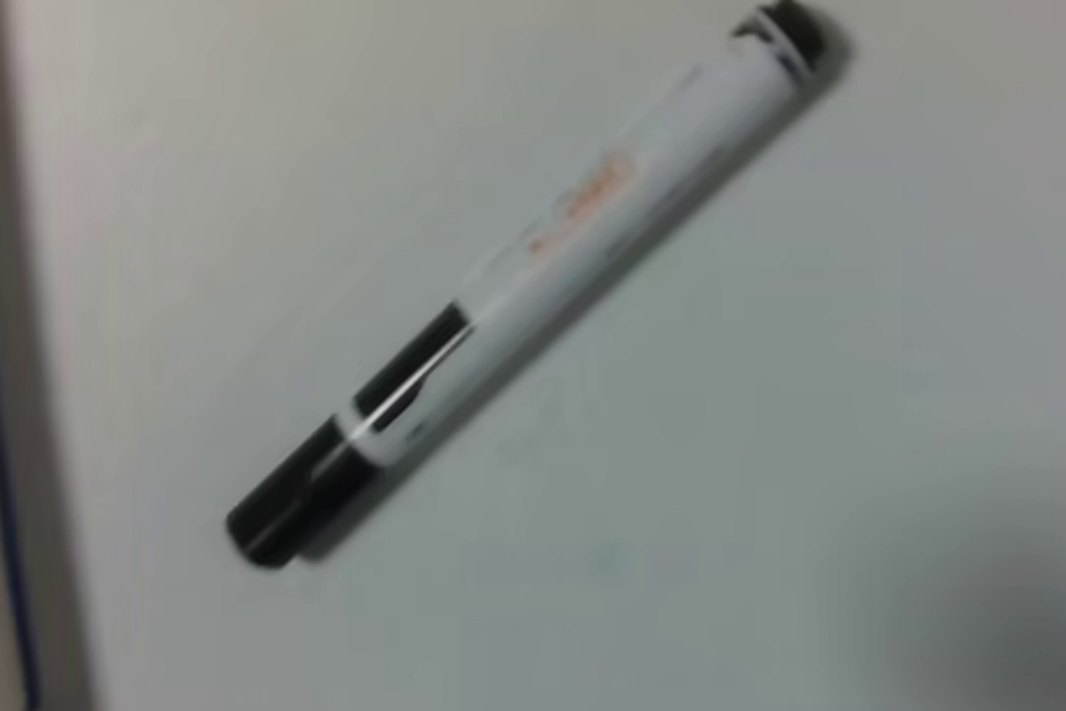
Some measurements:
Checking: how far is the white pen at column 727, row 100 from my camera right now?
A: 0.067 metres
B: 0.247 metres
C: 0.129 metres
D: 0.474 metres
B: 0.247 metres
What is the longest dimension of the white pen at column 727, row 100?
A: 0.357 metres
B: 0.226 metres
C: 0.143 metres
D: 0.091 metres
C: 0.143 metres
How wide should I open the fingers to get around the white pen at column 727, row 100?
A: 0.029 metres
B: 0.016 metres
B: 0.016 metres
